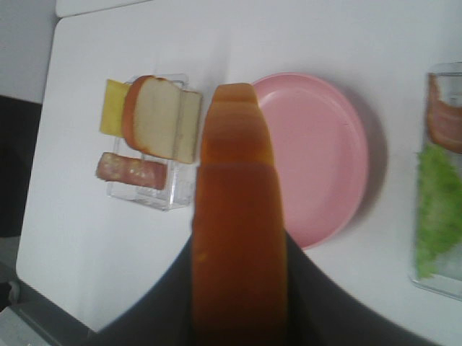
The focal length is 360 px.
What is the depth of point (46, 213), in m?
0.76
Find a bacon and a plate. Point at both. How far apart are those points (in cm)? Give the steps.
Bacon: pixel (131, 171), depth ≈ 56.1 cm
Plate: pixel (316, 131), depth ≈ 41.7 cm
Offset across the image ≈ 25.9 cm
Depth offset = 56.1 − 41.7 = 14.4 cm
Straight-line distance = √(offset across the image² + depth offset²) = √(25.9² + 14.4²) = 29.6 cm
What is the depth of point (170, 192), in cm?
54.2
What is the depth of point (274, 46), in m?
0.47
